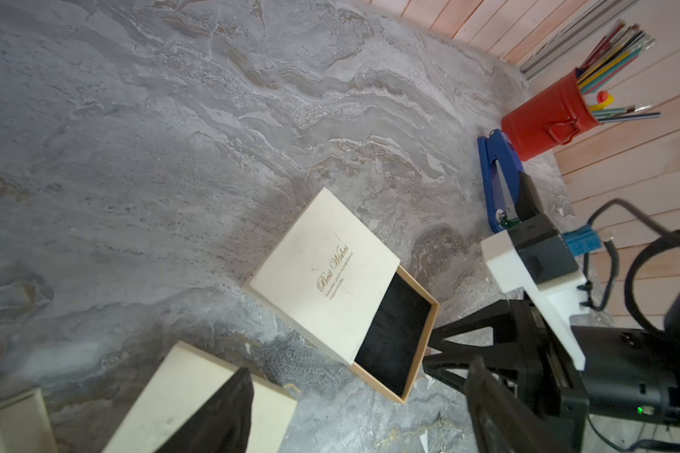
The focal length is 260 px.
Teleop check — nudging the hand 3 inches forward, would it still be short of the cream cardboard drawer-style jewelry box at (331,280)? (Y/N)
Y.
For the next grasp on the cream cardboard drawer-style jewelry box at (331,280), shift left or shift right?
Left.
